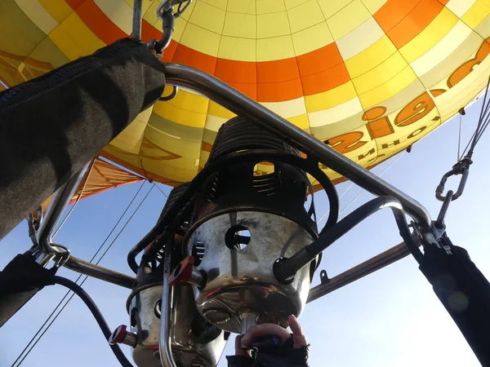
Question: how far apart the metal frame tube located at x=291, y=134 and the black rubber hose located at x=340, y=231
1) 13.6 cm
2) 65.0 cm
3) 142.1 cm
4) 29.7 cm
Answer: 4) 29.7 cm

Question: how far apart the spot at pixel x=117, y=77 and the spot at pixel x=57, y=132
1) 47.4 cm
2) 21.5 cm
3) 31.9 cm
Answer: 2) 21.5 cm

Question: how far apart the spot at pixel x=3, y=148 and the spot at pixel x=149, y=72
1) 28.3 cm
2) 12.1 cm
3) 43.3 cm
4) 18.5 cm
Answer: 3) 43.3 cm

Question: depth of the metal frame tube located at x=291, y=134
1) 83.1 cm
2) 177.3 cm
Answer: 2) 177.3 cm

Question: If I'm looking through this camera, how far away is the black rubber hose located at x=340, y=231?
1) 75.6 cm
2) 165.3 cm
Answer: 2) 165.3 cm

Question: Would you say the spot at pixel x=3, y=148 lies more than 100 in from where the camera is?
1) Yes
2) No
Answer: 2) No

